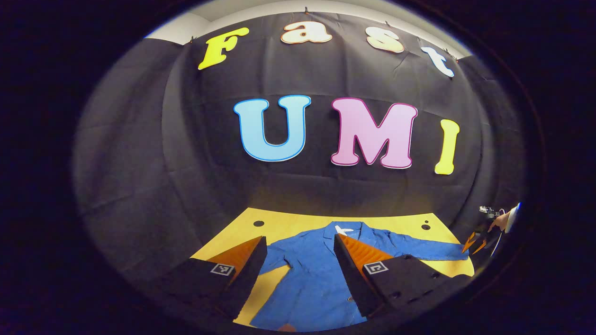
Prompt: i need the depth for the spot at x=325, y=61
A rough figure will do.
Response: 46 cm

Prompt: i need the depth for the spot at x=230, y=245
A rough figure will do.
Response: 51 cm

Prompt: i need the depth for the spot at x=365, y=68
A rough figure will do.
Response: 43 cm

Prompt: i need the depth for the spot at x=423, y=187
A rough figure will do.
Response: 53 cm

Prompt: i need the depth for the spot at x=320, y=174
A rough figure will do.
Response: 64 cm

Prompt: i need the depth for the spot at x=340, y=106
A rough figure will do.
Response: 51 cm

